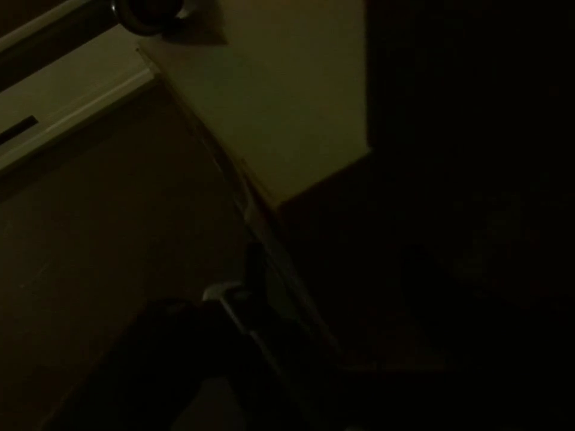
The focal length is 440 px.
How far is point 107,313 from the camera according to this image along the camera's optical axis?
1.792ft

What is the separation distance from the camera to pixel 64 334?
539mm

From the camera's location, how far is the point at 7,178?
703 mm

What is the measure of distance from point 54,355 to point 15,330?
0.075 meters

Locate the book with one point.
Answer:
(297, 284)

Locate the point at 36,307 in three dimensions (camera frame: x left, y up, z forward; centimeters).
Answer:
(33.6, -12.4, 56.6)

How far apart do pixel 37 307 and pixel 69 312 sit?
1.98 inches

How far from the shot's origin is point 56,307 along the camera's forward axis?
0.562 meters

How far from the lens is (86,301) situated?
0.559 meters

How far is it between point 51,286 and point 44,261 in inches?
1.78

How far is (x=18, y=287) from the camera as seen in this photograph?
587 millimetres

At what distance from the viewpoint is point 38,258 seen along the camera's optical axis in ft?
1.996

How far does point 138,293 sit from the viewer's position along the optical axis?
0.553 m

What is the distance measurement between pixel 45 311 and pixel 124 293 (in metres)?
0.112

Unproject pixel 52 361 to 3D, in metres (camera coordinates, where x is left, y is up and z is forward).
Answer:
(0.291, -0.181, 0.523)
